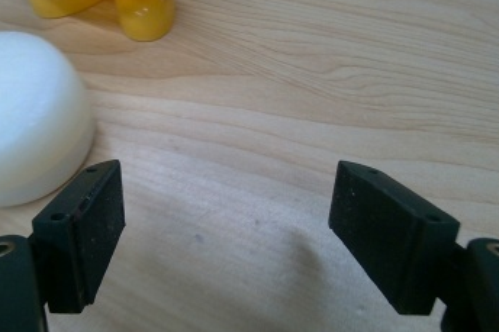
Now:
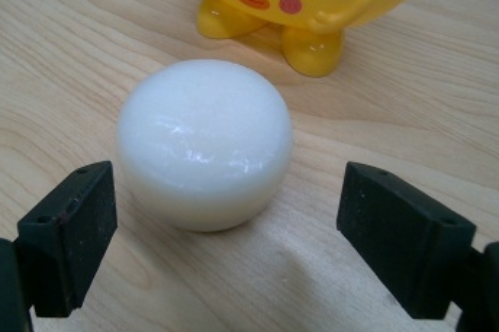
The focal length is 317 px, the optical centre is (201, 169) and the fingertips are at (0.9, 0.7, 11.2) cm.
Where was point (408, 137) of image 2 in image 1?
[232, 84]
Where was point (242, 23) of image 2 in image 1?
out of view
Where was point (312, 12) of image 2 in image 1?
out of view
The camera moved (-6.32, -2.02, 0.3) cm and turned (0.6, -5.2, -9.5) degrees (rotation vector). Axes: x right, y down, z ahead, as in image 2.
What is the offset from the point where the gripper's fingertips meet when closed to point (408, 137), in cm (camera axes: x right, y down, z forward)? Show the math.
In image 1: (232, 84)
Lens distortion: small
Without the rotation = (232, 84) rotated by (-0.6, 5.2, 9.5) degrees = (275, 95)
Disparity in x = 275 - 408 = -133 px
Pixels from centre = 275 - 201 = 74 px
Depth = (focal length × move right - pixels from centre × move ahead) / disparity = (317 × (-6.32) - 74 × 0.3) / (-133) = (-2003.44 - 22.2) / (-133) = -2025.64 / (-133) = 15.2 cm
Right of the camera ≈ 10.1 cm
Down from the camera ≈ -1.6 cm
Offset = (right, down, depth) - fingertips = (10.1, -1.6, 15.2) - (0.9, 0.7, 11.2) = (9.2, -2.3, 4.0) cm
If I closed now, would that point be between the fingertips? no
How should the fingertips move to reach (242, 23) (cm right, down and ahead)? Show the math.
In image 1: out of view, so can't triangulate
Depth by eye ≈ 18.3 cm
Right of the camera = (x - centre x) × depth / focal length = (242 - 201) × 18.3 / 317 = 2.4 cm
Down from the camera = (y - centre y) × depth / focal length = (23 - 169) × 18.3 / 317 = -8.4 cm
Offset = (right, down, depth) - fingertips = (2.4, -8.4, 18.3) - (0.9, 0.7, 11.2) = (1.5, -9.1, 7.1) cm
If I closed now, would that point be between the fingertips? no
